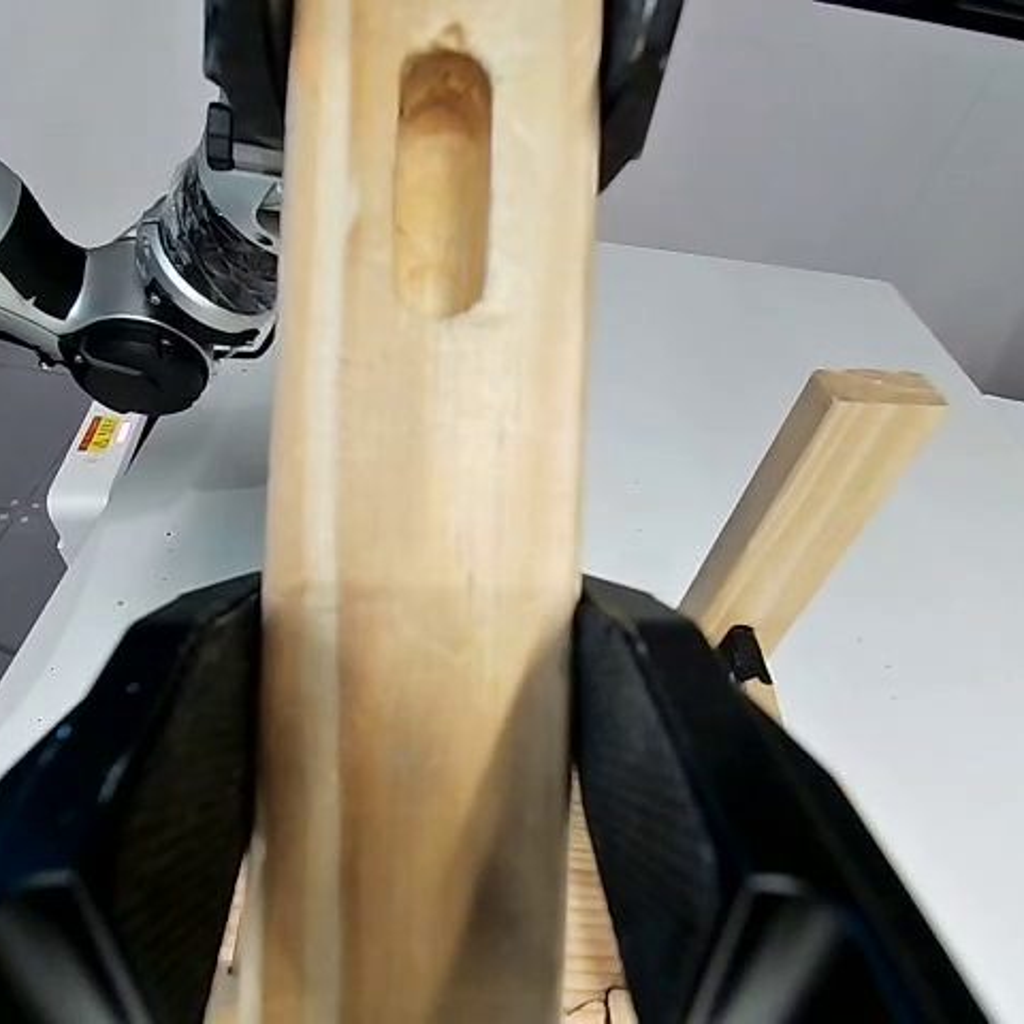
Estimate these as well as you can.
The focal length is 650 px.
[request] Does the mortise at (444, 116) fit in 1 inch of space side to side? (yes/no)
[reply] yes
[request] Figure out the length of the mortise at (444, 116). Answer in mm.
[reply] about 33 millimetres
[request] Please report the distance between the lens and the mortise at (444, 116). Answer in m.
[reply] about 0.08 metres
